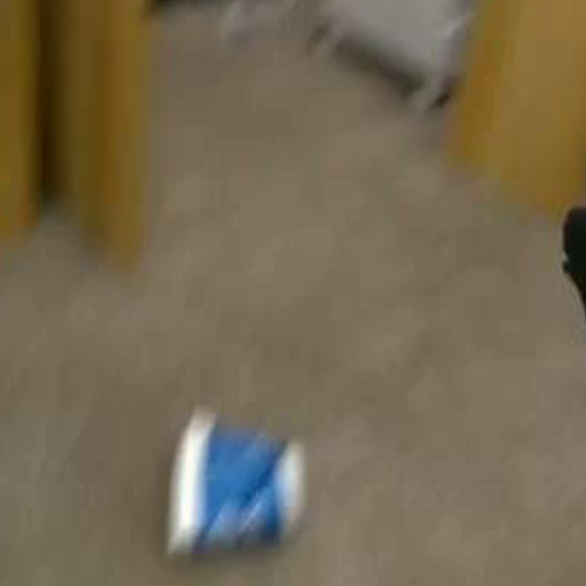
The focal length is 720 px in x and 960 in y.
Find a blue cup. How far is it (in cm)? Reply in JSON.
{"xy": [237, 481], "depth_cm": 66.4}
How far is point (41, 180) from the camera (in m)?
1.029
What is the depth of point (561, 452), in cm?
80.0
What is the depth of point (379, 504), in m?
0.717
